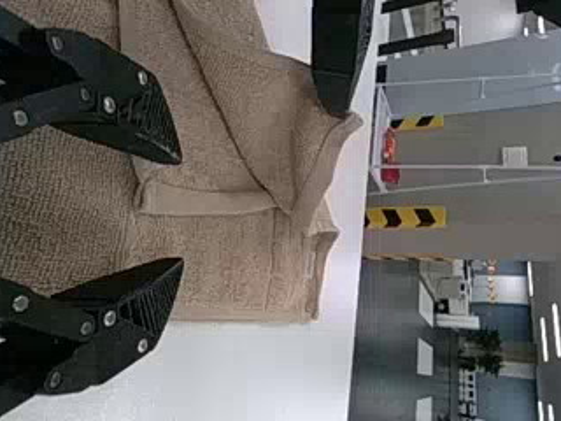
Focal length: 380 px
Operator: Guess how far the surface at (x=426, y=104) is from the lens.
Robot: About 2310 mm
Operator: Guess how far the surface at (x=309, y=295) is from the lens.
Robot: About 388 mm
Operator: Guess how far the surface at (x=433, y=244) is from the lens.
Robot: About 2381 mm
Operator: Guess how far the surface at (x=376, y=293) is from the lens.
Robot: About 3807 mm
